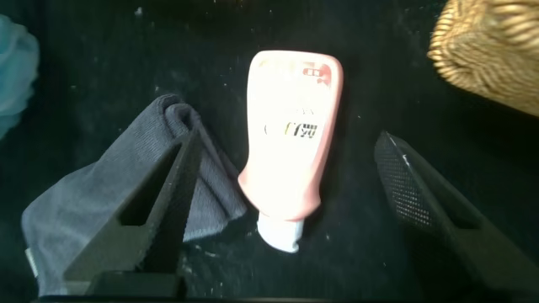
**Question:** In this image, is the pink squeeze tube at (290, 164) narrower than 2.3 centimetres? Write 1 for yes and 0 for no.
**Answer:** 0

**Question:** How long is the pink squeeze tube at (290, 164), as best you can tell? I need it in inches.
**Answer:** 4.5 inches.

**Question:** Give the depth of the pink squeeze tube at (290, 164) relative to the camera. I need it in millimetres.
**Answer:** 154 millimetres.

